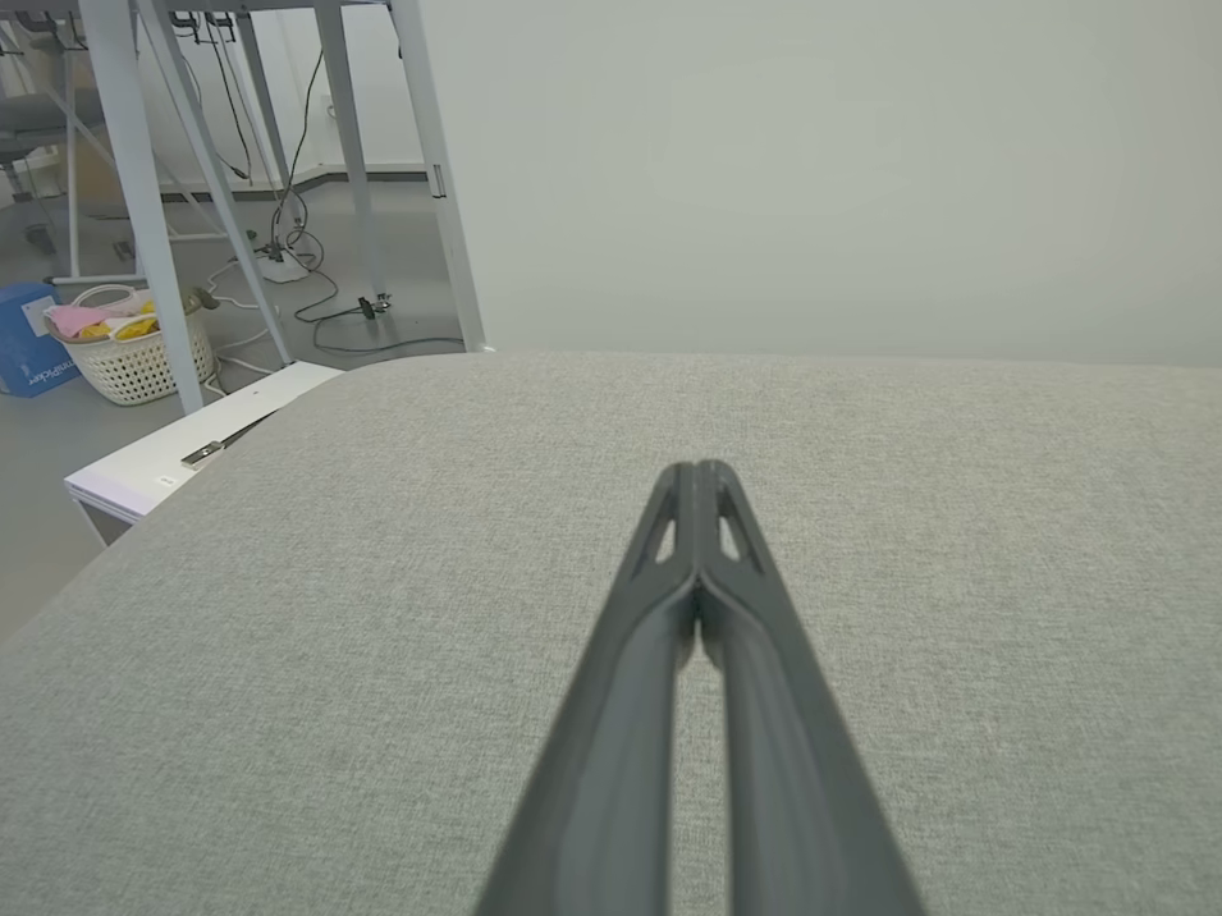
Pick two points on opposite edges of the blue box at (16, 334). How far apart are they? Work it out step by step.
True size ~ 22.6 cm
Endpoints: (1, 288), (36, 394)
Size in the image = sqrt((36 - 1)**2 + (394 - 288)**2) = 112 px
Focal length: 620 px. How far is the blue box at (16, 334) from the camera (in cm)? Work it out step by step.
Distance from the camera = focal length * true size / size in the image = 620 * 22.6 / 112 = 125.1 cm
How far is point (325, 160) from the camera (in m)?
2.623
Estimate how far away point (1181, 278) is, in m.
0.603
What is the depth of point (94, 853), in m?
0.191
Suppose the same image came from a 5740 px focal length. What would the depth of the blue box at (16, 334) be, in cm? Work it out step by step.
Distance from the camera = focal length * true size / size in the image = 5740 * 22.6 / 112 = 1158.3 cm
